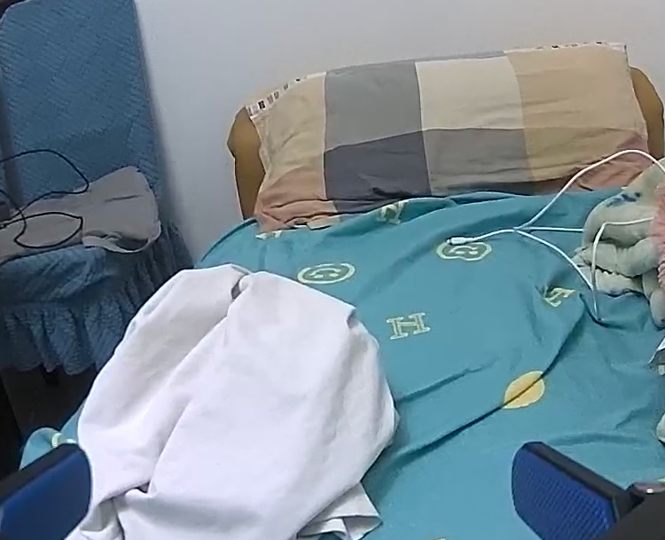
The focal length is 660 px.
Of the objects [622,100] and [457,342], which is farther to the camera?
[622,100]

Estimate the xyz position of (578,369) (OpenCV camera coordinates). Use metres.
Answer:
(0.230, 0.091, 0.580)

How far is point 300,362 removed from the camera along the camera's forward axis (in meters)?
0.474

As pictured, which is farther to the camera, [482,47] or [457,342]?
[482,47]

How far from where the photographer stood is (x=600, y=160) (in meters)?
1.039

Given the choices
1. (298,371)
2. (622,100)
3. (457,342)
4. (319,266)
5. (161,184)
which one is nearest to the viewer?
(298,371)

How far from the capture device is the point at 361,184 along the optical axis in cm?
106.6

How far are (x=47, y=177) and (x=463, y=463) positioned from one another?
1269 millimetres

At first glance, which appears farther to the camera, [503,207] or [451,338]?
[503,207]

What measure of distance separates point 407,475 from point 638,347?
0.314 m

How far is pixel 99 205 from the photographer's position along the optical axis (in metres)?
1.284

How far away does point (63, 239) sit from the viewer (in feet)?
3.706

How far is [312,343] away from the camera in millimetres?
490

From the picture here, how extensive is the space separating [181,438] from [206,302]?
13.0 centimetres

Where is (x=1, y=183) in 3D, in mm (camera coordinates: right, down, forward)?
(-774, -208, 1401)

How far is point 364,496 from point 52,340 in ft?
3.027

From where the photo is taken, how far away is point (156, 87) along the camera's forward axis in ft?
4.663

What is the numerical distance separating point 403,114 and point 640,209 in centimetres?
49.2

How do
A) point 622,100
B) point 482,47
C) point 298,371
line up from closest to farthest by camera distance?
point 298,371, point 622,100, point 482,47

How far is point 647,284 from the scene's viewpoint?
696mm

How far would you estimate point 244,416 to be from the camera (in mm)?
443

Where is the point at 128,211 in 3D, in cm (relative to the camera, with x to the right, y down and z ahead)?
(-40.0, -11.7, 125.0)

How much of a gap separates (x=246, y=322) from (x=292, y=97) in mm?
804
